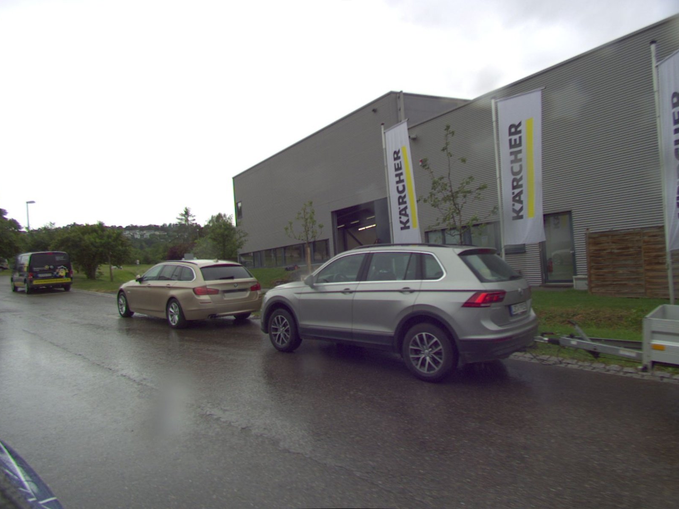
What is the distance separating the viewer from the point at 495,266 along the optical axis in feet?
15.1

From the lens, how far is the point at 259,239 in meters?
34.2

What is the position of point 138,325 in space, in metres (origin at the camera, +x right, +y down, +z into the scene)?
(-4.75, 1.64, 10.14)

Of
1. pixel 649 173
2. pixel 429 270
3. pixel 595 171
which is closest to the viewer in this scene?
pixel 429 270

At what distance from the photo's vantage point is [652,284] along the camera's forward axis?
1067cm

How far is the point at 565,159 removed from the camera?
14.6 meters

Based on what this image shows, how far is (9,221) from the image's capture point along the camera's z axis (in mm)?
52787

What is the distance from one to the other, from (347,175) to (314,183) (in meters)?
3.60

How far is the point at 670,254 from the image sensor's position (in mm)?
9047

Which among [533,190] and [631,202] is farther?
[631,202]

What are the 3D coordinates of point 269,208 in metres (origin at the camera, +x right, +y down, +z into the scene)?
(-5.36, -3.41, 32.49)

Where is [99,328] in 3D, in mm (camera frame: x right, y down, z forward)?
(-5312, 1590, 9511)

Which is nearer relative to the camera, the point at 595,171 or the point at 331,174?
the point at 595,171

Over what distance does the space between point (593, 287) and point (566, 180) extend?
454cm

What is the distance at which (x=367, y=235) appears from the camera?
42.4 meters

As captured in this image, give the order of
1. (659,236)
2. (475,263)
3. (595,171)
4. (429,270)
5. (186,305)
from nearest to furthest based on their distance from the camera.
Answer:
(475,263), (429,270), (186,305), (659,236), (595,171)

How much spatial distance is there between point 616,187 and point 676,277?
4037mm

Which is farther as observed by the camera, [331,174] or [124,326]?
[331,174]

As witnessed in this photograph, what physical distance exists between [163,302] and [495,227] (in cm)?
1286

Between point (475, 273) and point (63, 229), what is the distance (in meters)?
34.1

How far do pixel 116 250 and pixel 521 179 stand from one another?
2193 cm

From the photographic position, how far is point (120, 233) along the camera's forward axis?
24.4 metres

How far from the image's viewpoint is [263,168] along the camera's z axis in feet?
109
